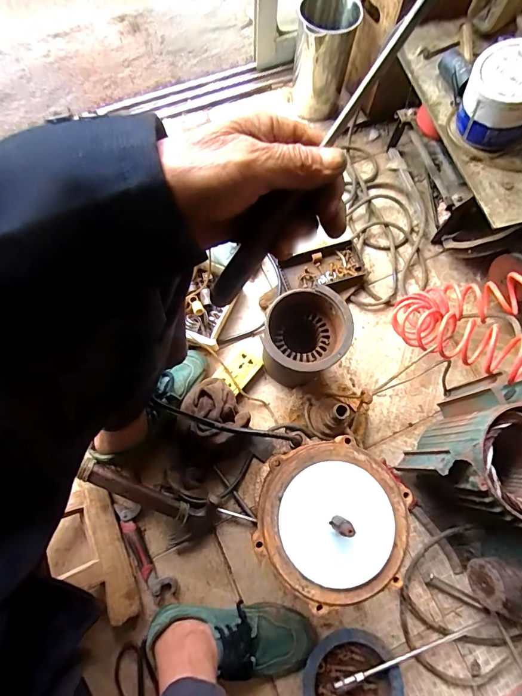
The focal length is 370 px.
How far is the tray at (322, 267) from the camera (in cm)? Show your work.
Edge pixels: (284, 283), (363, 261)
Physical size parallel to the image plane: about 17.7 cm
Apparent size = sqrt((363 - 284)^2 + (283 - 261)^2) = 82 px
Distance = focal length * physical size / apparent size = 370 * 17.7 / 82 = 79.9 cm
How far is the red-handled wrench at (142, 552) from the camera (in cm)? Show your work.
Edge pixels: (114, 502), (167, 599)
Physical size parallel to the image plane: about 19.1 cm
Apparent size = sqrt((167 - 114)^2 + (599 - 502)^2) = 111 px
Distance = focal length * physical size / apparent size = 370 * 19.1 / 111 = 63.7 cm
